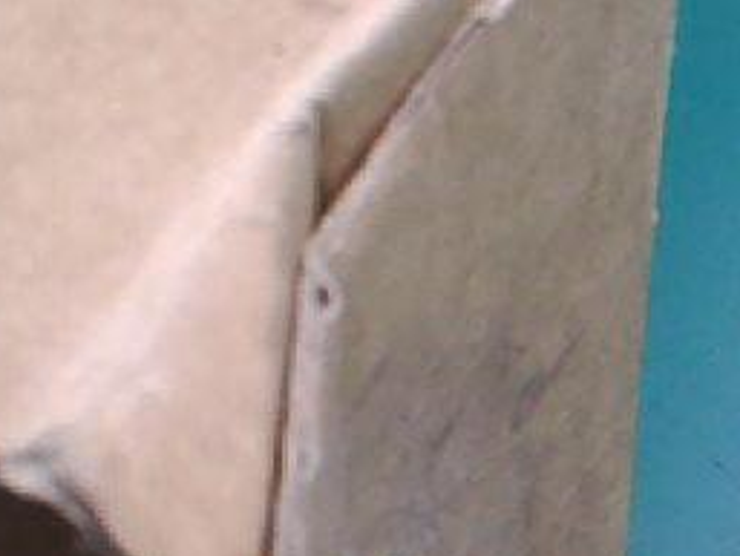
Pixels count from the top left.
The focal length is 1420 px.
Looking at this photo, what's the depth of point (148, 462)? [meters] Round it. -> Maybe 0.08 m.
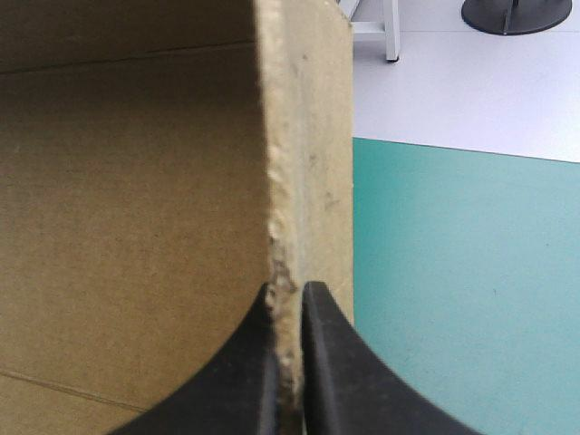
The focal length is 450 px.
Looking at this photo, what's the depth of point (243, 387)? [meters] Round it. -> Maybe 0.07 m.
